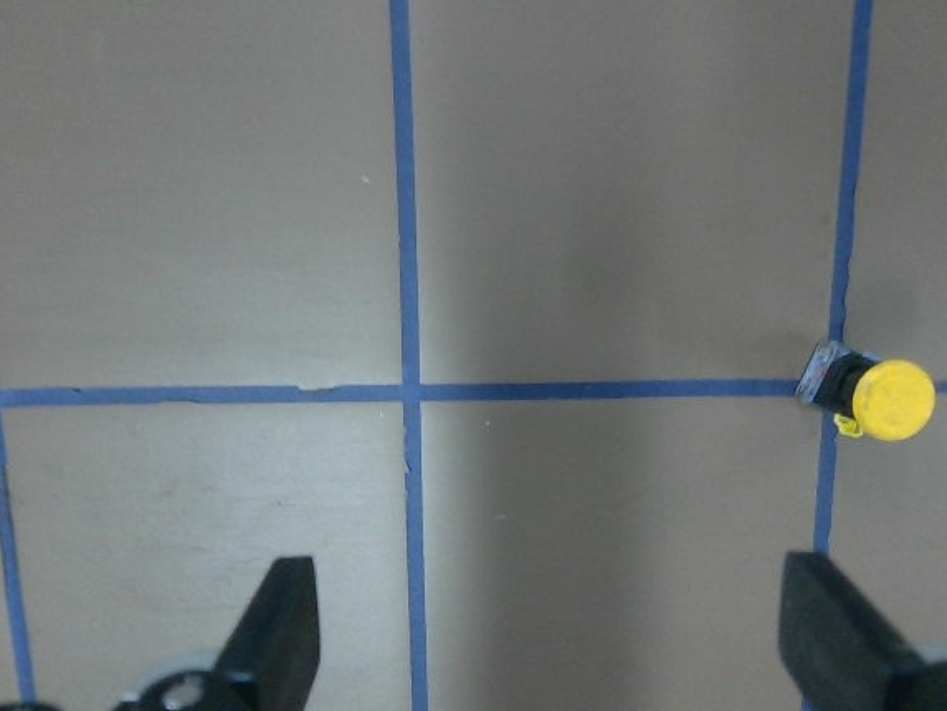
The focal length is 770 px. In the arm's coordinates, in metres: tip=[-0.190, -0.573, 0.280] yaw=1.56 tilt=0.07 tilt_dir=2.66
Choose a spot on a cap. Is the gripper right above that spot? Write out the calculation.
Cap: at (896, 389)
Spot straight below the gripper: (510, 374)
Error right in the picture ≈ 0.179 m
Error up in the picture ≈ 0.000 m
Picture right, in the arm's axes = (cos(yaw), sin(yaw)) = (cos(1.56), sin(1.56)) = (0.011, 1.000)
Picture up, in the arm's axes = (-sin(yaw), cos(yaw)) = (-1.000, 0.011)
Move = error right * picture right + error up * picture up = 0.179 * (0.011, 1.000) + 0.000 * (-1.000, 0.011) = (0.002, 0.179) m
Goal = tip + move = (-0.190, -0.573) + (0.002, 0.179) = (-0.188, -0.394) m
Length of the move = sqrt(0.002^2 + 0.179^2) = 0.179 m
Lined up (within 0.02 m)? 0.179 >= 0.02, so no
